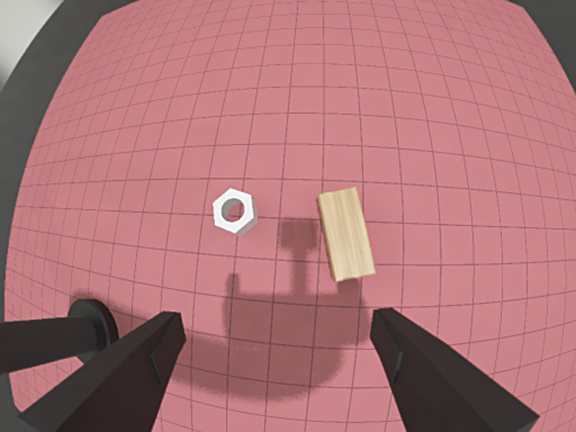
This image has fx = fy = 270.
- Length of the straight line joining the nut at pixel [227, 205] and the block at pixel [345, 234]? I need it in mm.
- roughly 121 millimetres
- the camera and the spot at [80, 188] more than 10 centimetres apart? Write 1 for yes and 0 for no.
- 1
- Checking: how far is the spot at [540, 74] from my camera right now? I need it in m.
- roughly 0.27 metres
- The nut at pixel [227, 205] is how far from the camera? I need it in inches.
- roughly 10 inches
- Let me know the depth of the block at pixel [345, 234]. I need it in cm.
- roughly 22 centimetres
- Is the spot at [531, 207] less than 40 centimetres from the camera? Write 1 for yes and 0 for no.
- 1
